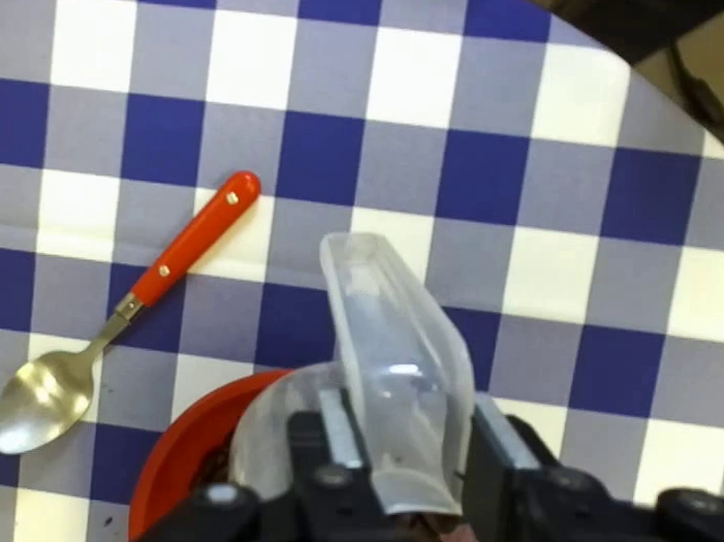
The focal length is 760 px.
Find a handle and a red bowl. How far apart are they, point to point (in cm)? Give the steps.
Handle: pixel (241, 189), depth ≈ 39.1 cm
Red bowl: pixel (203, 426), depth ≈ 37.6 cm
Offset across the image ≈ 12.3 cm
Depth offset = 39.1 - 37.6 = 1.5 cm
Straight-line distance = √(offset across the image² + depth offset²) = √(12.3² + 1.5²) = 12.4 cm
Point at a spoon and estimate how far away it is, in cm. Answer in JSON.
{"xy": [42, 403], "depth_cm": 40.4}
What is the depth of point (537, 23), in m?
0.377
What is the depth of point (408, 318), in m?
0.190
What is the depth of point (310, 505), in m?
0.121
